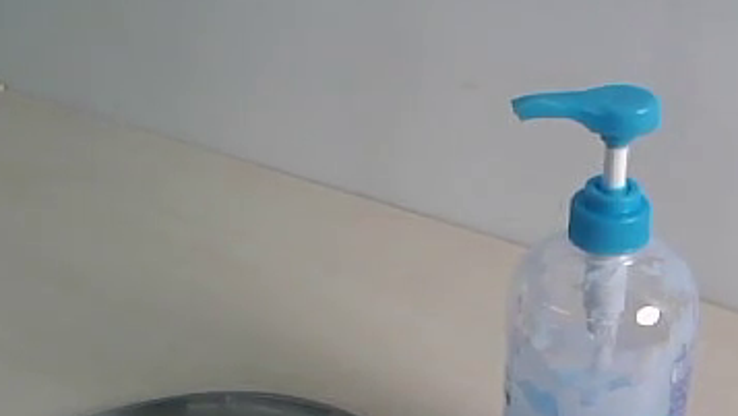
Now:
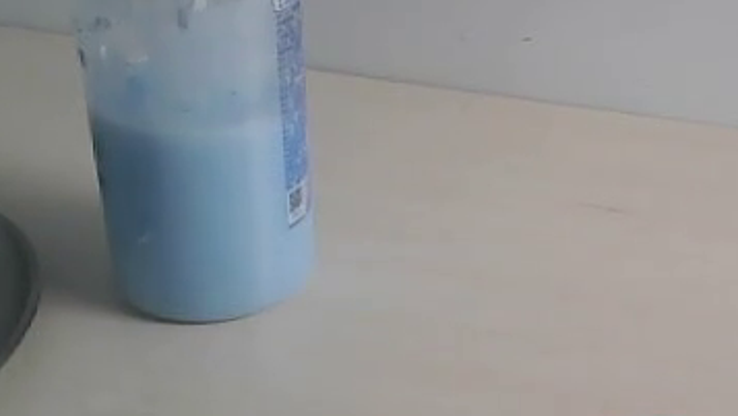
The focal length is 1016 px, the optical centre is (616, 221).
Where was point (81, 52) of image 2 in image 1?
[508, 394]
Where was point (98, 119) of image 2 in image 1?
out of view
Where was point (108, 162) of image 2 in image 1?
out of view
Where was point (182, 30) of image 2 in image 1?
[593, 402]
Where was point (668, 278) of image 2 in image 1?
out of view
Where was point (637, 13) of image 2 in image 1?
out of view
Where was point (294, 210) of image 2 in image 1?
out of view
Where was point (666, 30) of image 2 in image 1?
out of view
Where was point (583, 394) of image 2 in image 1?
out of view
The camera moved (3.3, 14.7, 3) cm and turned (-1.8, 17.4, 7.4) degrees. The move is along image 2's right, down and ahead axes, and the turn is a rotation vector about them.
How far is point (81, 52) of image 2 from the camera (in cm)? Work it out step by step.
Match in image 1: (508, 394)
Lens distortion: small
Without the rotation = (508, 394) rotated by (1.8, -17.4, -7.4) degrees = (201, 408)
Parallax in y = 408 - 52 = 356 px
Pixels from centre = 408 - 221 = 187 px
Depth = (focal length * move down - pixels from centre * move ahead) / parallax = (1016 * 14.7 - 187 * 3) / 356 = (14935.2 - 561) / 356 = 14374.2 / 356 = 40.4 cm
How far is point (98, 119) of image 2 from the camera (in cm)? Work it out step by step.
Match in image 1: out of view, so can't triangulate
Estimated depth ≈ 42.1 cm
